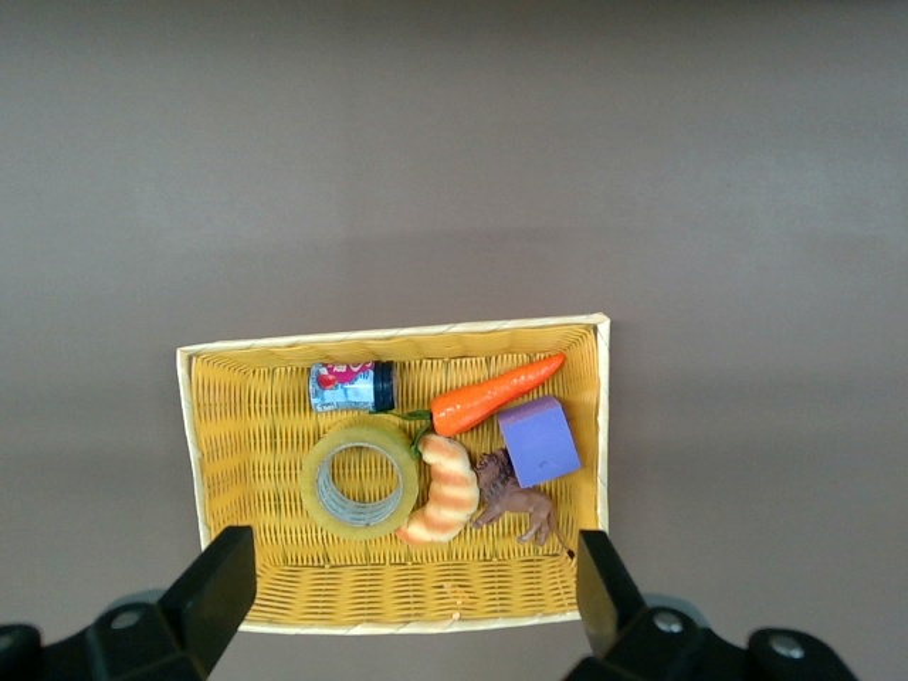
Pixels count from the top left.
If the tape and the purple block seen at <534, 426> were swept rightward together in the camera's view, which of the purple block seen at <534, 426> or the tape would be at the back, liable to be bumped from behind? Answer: the tape
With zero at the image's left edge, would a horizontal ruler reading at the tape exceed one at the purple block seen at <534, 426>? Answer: no
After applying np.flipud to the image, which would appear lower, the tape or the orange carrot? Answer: the orange carrot
